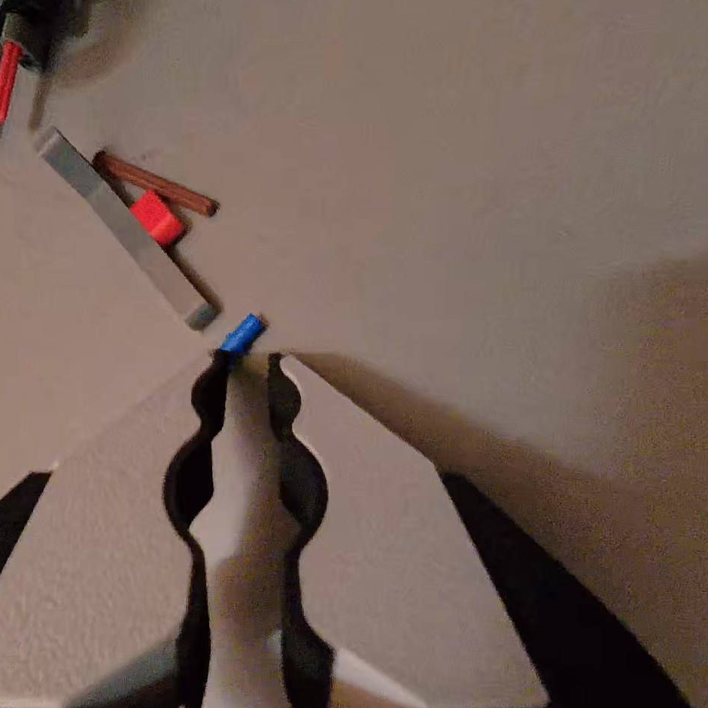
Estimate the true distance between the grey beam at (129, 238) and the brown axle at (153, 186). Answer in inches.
0.6 inches
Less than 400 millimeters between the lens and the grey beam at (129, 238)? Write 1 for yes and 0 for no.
1
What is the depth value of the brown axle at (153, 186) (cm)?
16.5 centimeters
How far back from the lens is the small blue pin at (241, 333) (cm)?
15.2 centimeters
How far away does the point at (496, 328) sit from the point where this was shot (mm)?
148 millimeters
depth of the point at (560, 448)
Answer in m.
0.140 meters
